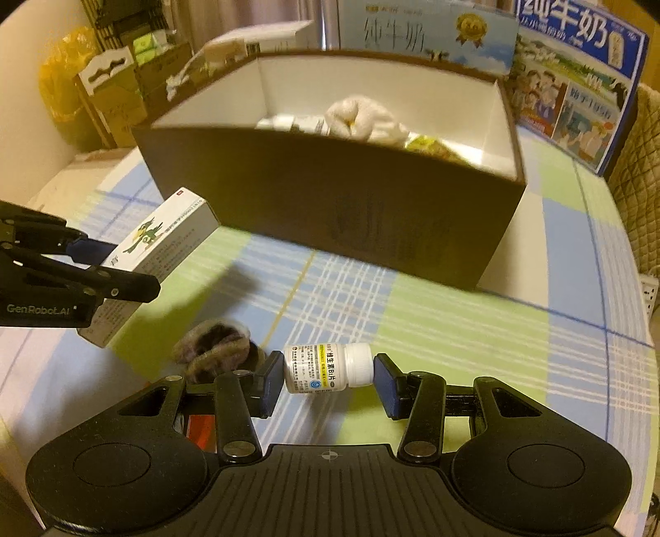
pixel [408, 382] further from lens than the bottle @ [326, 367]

No

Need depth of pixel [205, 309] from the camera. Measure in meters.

0.254 meters

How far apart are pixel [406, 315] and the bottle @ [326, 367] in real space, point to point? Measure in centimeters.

11.8 centimeters

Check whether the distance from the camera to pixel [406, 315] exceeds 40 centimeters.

No

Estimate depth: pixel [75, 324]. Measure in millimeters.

108 millimeters

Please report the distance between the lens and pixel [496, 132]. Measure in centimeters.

26.1 centimeters

